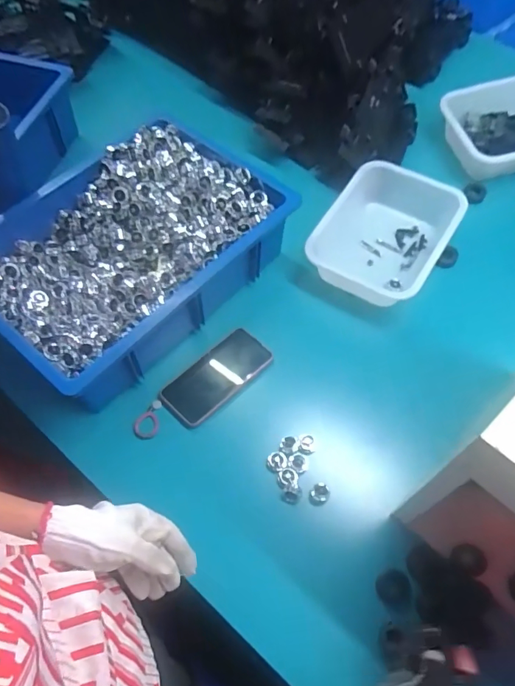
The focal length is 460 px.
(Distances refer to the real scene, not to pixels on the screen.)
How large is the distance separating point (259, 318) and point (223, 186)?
0.697 ft

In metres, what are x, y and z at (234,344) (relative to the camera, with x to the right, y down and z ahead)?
(-0.038, 0.013, 0.720)

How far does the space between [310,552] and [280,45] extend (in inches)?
35.05

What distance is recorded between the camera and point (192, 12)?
1.051m

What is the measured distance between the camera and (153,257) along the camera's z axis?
762mm

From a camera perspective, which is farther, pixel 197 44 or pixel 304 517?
pixel 197 44

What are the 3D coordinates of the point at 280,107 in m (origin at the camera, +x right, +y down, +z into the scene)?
(0.038, -0.426, 0.958)

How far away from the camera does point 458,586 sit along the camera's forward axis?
0.532 metres

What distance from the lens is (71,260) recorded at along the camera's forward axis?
2.546ft

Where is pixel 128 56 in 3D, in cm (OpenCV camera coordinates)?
(-30.8, -64.5, 118.6)

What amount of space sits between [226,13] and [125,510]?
0.973m

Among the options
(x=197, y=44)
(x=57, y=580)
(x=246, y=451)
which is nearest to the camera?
(x=57, y=580)

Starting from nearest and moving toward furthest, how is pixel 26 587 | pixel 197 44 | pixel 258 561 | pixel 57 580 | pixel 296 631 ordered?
pixel 26 587 < pixel 57 580 < pixel 296 631 < pixel 258 561 < pixel 197 44

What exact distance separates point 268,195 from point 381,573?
1.908 feet

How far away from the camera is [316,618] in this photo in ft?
1.698

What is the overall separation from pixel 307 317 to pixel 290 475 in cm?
30.3

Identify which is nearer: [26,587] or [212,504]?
[26,587]

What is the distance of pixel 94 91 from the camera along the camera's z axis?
119.0cm

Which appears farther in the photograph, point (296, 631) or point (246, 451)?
point (246, 451)

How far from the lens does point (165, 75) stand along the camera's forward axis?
1151mm

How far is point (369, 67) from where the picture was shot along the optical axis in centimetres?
90.6

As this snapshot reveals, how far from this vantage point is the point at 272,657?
0.489 m

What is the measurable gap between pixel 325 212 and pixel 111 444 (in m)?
0.529
